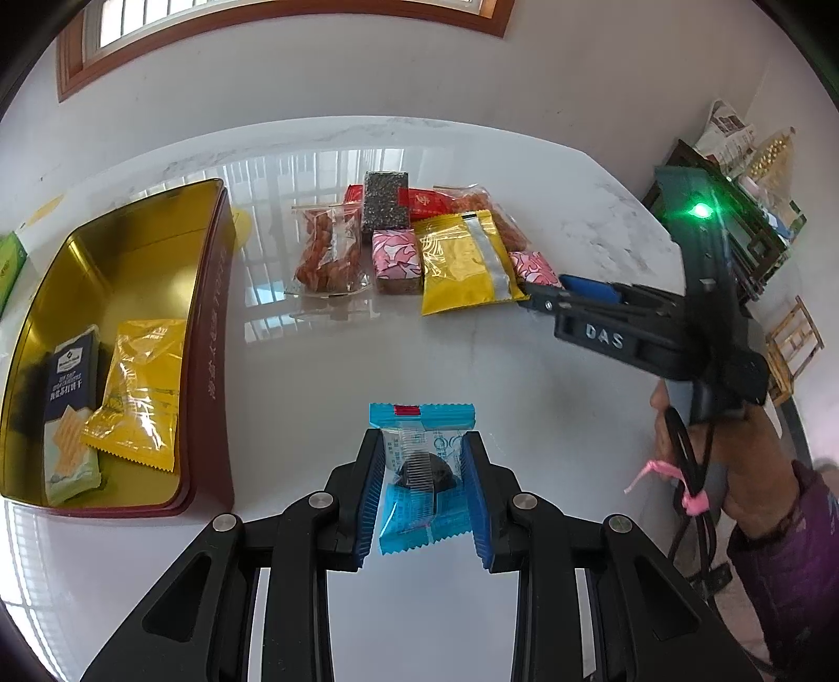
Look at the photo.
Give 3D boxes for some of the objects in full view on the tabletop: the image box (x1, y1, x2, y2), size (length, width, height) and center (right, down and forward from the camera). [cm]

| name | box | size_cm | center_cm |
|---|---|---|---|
| pink wrapped candy | [372, 230, 423, 294] | [4.3, 3.1, 2.7] | [-1.6, -5.4, 22.0] |

